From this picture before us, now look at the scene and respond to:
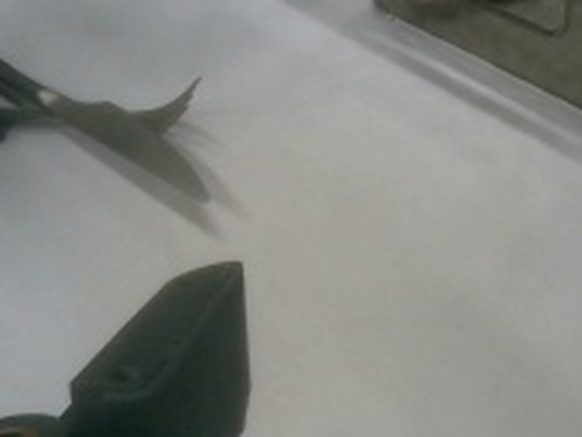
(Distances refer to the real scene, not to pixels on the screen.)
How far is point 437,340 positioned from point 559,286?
1.84 inches

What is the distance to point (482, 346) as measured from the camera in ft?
0.68

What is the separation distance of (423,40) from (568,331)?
0.16 meters

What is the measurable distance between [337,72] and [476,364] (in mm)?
159

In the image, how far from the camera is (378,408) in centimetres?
20.6

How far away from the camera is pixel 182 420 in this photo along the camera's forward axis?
0.248 feet

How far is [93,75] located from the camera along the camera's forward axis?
352 millimetres

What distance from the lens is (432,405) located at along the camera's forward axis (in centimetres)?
20.2

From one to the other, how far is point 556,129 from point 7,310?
0.23 m

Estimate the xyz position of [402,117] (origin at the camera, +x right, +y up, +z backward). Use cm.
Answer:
(4.9, 4.4, -27.9)

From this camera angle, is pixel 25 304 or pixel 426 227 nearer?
pixel 426 227

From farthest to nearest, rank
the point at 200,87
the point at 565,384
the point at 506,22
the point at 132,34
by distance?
the point at 132,34
the point at 200,87
the point at 506,22
the point at 565,384

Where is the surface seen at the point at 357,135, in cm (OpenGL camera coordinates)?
(3.0, 3.6, -28.0)

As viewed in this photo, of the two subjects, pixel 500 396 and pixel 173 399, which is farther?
pixel 500 396

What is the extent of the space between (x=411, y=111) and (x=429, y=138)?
18 mm

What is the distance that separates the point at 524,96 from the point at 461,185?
5.4 centimetres

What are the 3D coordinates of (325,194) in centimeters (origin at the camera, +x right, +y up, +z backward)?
(1.5, 0.9, -26.5)

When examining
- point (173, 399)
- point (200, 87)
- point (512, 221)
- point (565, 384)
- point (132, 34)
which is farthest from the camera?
point (132, 34)

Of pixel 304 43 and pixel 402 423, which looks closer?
pixel 402 423

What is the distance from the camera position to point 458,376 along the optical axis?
0.672ft

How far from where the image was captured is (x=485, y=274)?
0.735 ft

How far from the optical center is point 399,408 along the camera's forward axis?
0.20 m

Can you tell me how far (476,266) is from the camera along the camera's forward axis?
0.23 metres
